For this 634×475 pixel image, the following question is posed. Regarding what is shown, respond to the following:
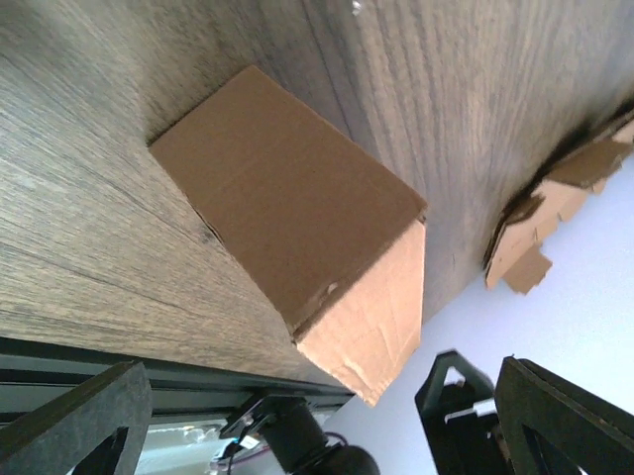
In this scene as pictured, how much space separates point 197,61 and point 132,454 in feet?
0.391

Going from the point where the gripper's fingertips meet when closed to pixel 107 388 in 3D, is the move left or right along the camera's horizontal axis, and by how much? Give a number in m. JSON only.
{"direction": "left", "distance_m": 0.043}

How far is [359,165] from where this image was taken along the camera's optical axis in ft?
0.374

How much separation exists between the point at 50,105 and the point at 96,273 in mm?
79

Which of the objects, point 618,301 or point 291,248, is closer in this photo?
point 291,248

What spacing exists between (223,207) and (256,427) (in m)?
0.380

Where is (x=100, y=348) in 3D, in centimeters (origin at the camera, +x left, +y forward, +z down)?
(11.7, 20.4, 5.7)

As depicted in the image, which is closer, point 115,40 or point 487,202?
point 115,40

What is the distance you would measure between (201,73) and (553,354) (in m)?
0.748

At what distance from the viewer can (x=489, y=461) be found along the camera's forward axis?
294 mm

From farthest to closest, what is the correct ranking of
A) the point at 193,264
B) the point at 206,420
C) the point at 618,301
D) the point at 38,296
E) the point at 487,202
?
1. the point at 618,301
2. the point at 487,202
3. the point at 206,420
4. the point at 193,264
5. the point at 38,296

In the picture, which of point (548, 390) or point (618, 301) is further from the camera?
point (618, 301)

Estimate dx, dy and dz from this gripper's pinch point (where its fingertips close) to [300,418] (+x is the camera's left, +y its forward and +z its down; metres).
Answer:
(0.025, 0.359, 0.174)

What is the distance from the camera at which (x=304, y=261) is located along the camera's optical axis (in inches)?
4.16

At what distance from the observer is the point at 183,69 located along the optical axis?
0.432 feet

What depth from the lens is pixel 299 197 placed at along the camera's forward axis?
0.375ft

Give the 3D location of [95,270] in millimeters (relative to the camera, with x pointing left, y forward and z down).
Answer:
(97, 166, 13)

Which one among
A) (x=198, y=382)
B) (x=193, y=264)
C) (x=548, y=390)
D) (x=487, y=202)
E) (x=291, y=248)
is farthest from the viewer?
(x=487, y=202)

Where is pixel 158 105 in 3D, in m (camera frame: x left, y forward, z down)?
(0.057, 0.135, -0.047)

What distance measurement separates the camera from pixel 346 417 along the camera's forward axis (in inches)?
29.52

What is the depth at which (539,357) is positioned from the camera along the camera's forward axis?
2.229 feet

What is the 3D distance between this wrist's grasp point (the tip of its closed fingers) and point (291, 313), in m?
0.019

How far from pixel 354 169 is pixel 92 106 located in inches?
3.36

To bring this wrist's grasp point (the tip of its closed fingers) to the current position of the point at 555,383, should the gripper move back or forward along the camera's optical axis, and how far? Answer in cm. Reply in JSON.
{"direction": "back", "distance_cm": 2.1}

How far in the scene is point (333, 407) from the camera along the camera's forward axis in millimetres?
708

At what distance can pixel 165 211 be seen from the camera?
0.553ft

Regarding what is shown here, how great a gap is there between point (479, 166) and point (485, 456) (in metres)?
0.244
